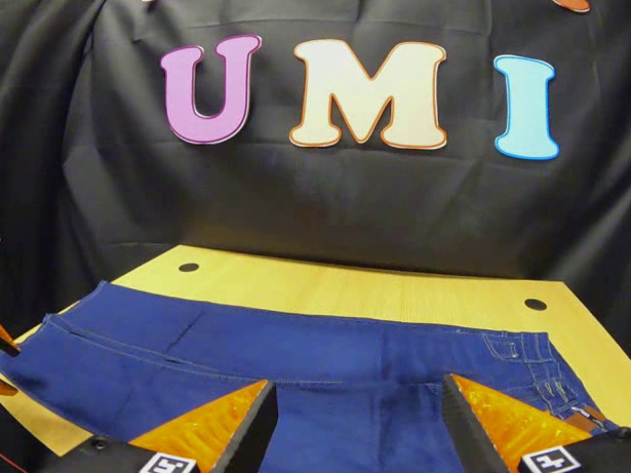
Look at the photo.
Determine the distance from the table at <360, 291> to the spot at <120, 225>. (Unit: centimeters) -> 78.7 cm
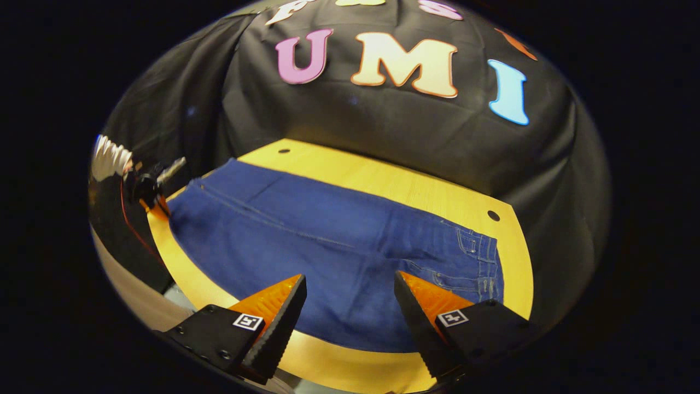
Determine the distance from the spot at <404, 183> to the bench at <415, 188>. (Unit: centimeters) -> 4.1 cm
